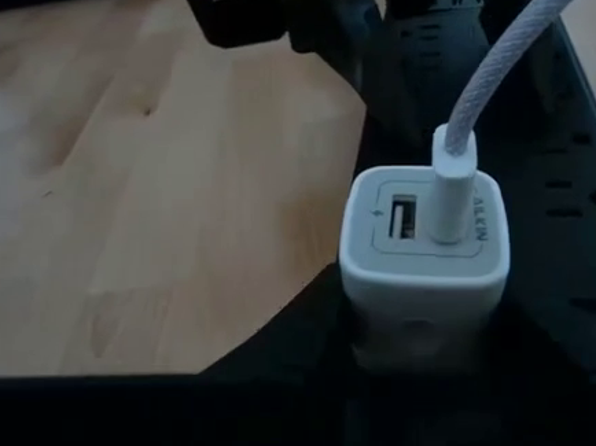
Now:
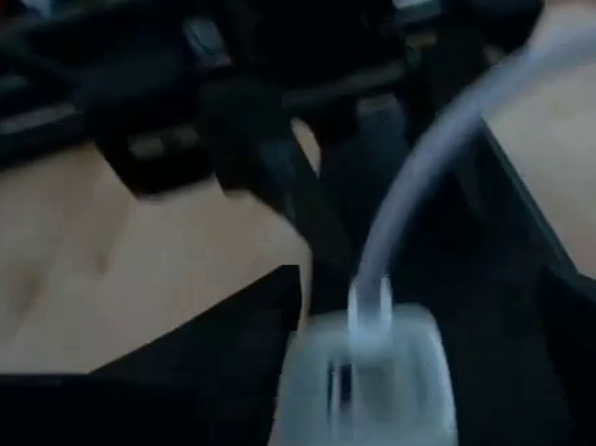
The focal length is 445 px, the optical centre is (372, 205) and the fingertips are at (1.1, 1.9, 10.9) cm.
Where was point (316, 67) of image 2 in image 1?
out of view
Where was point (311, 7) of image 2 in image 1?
out of view
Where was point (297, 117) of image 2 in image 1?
out of view
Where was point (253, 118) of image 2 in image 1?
out of view
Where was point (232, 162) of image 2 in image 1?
[308, 15]
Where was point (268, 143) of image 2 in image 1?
[346, 0]
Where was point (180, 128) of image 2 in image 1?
out of view
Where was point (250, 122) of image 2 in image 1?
out of view
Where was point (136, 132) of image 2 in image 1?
out of view
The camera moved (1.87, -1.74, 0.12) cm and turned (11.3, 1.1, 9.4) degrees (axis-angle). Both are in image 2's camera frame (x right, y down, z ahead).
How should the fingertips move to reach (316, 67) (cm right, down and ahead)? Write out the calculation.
In image 1: out of view, so can't triangulate
Estimated depth ≈ 18.0 cm
Right of the camera = (x − centre x) × depth ÷ focal length = (316 − 372) × 18.0 ÷ 445 = -2.3 cm
Down from the camera = (y − centre y) × depth ÷ focal length = (67 − 205) × 18.0 ÷ 445 = -5.6 cm
Offset = (right, down, depth) − fingertips = (-2.3, -5.6, 18.0) − (1.1, 1.9, 10.9) = (-3.4, -7.5, 7.1) cm
If I closed now, would that point be between the fingertips? no
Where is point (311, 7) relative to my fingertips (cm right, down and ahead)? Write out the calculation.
In image 1: out of view, so can't triangulate
Estimated depth ≈ 16.4 cm
Right of the camera = (x − centre x) × depth ÷ focal length = (311 − 372) × 16.4 ÷ 445 = -2.2 cm
Down from the camera = (y − centre y) × depth ÷ focal length = (7 − 205) × 16.4 ÷ 445 = -7.3 cm
Offset = (right, down, depth) − fingertips = (-2.2, -7.3, 16.4) − (1.1, 1.9, 10.9) = (-3.3, -9.2, 5.5) cm
If I closed now, would that point be between the fingertips? no
